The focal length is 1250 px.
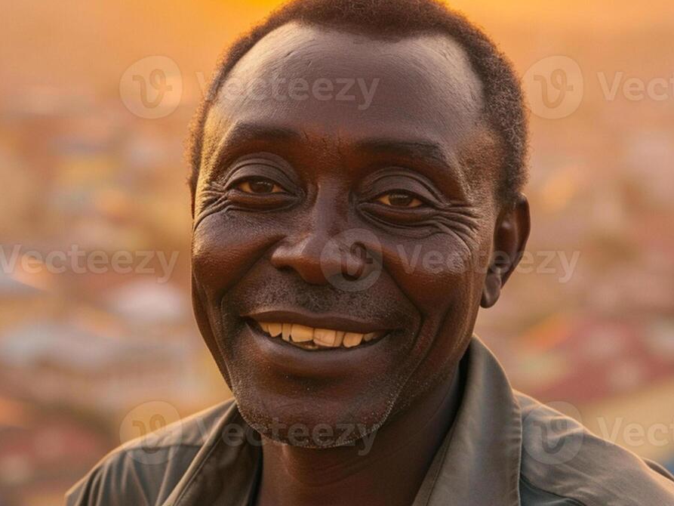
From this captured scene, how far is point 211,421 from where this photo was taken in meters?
2.43

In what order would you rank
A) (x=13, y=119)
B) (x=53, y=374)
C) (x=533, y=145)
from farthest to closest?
(x=13, y=119)
(x=53, y=374)
(x=533, y=145)

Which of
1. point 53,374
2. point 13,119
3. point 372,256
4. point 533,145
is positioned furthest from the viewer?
point 13,119

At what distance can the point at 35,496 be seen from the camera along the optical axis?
28.1 m

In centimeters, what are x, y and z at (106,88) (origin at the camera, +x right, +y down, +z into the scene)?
(-752, -536, 4095)

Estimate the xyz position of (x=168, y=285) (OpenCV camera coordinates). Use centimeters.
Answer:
(-491, 96, 3645)

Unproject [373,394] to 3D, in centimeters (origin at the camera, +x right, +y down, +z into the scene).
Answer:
(6, 21, 188)

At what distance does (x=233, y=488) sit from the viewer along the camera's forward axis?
2.24 metres

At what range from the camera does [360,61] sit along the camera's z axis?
197 centimetres

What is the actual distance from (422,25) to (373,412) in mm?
640

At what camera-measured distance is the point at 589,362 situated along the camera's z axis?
31.5m

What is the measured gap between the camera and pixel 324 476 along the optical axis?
205cm

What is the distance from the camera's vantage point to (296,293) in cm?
187

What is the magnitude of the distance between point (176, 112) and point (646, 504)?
1564 inches

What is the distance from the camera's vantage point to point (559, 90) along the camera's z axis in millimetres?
43778

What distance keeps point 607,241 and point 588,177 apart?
7.82ft

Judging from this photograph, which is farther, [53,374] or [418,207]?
[53,374]

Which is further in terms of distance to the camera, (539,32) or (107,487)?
(539,32)

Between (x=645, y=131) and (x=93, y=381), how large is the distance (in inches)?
815

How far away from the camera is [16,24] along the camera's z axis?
40.8 meters

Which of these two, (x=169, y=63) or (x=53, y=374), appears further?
(x=169, y=63)

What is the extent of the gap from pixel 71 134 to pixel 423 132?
37435 millimetres

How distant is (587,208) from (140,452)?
118ft
